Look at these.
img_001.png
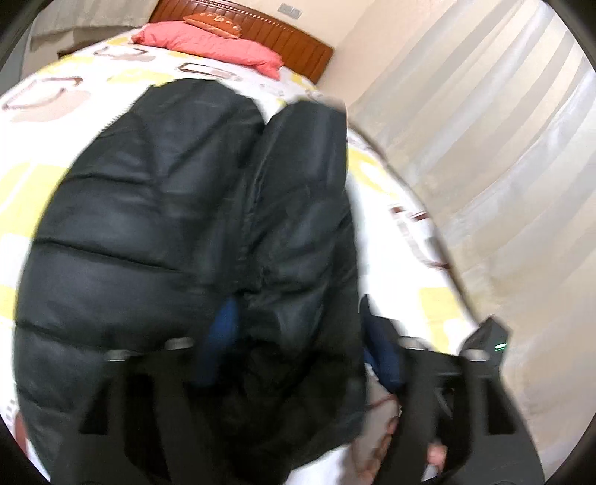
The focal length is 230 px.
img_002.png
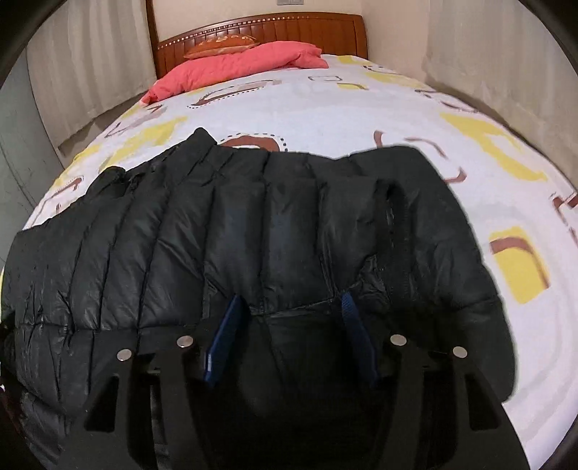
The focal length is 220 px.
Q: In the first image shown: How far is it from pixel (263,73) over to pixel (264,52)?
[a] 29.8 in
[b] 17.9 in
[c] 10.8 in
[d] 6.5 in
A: [d] 6.5 in
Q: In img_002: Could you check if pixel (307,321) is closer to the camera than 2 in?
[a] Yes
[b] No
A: [b] No
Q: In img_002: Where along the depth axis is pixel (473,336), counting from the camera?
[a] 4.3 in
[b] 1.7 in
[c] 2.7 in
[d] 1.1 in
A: [c] 2.7 in
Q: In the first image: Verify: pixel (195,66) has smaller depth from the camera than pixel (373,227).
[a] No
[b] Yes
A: [a] No
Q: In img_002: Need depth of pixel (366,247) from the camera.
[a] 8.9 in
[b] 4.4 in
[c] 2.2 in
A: [b] 4.4 in
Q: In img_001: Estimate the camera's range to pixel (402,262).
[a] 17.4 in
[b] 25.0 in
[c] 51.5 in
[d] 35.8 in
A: [a] 17.4 in
